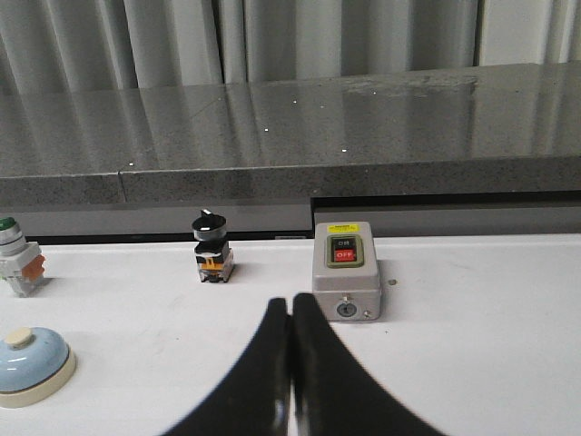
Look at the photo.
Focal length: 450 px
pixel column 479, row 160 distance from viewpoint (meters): 0.467
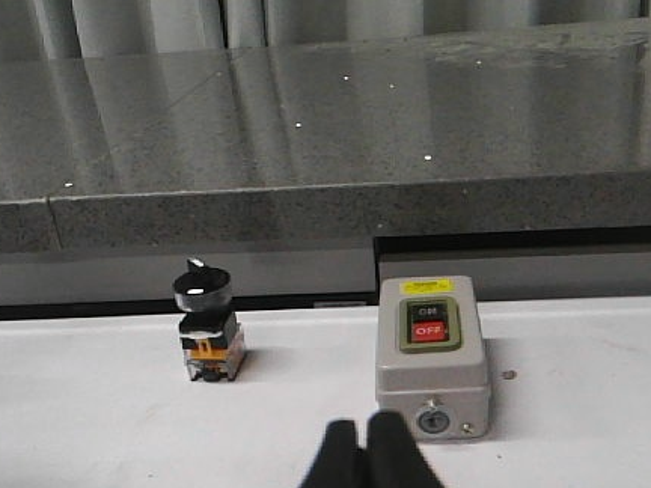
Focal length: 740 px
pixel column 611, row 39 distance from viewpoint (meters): 0.888
